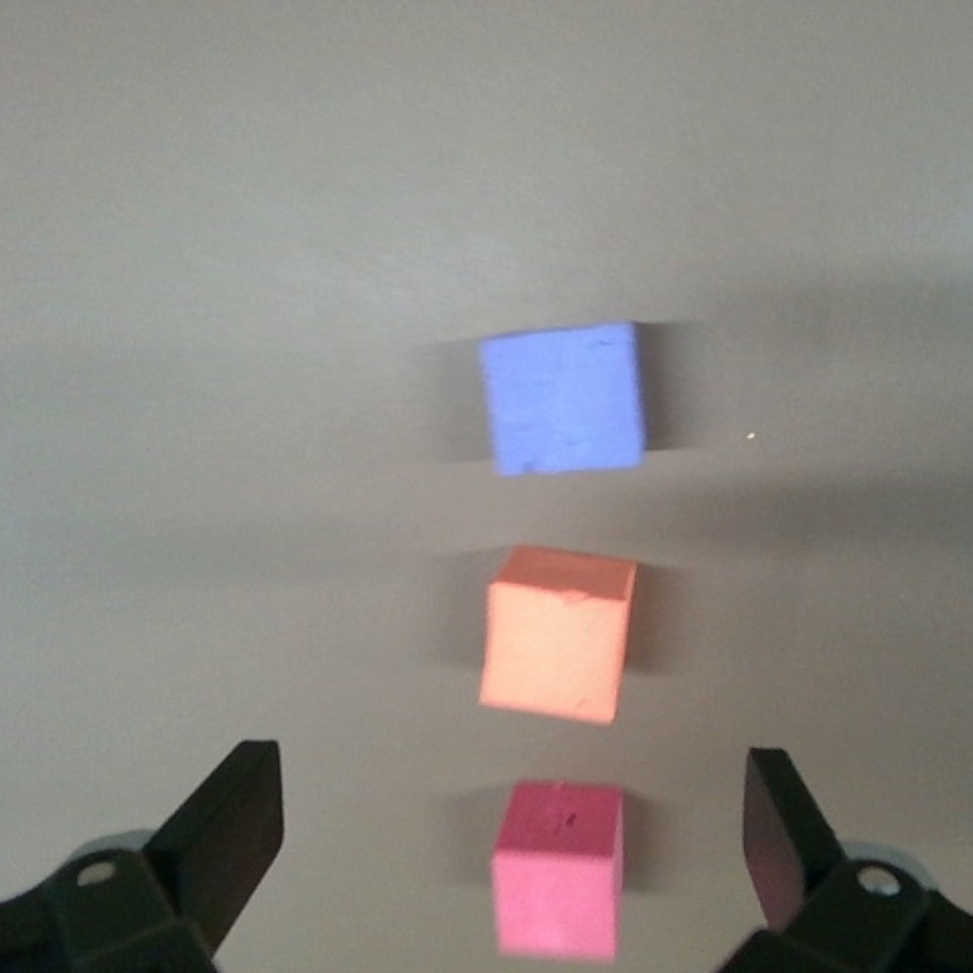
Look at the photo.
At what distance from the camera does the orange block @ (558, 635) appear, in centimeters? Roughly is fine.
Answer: about 35 cm
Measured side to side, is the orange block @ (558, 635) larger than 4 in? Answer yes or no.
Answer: no
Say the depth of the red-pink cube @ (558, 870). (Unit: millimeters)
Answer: about 383 mm
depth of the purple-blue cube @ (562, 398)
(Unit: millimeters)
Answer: about 324 mm
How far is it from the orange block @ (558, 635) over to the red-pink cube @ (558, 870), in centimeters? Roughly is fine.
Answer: about 12 cm
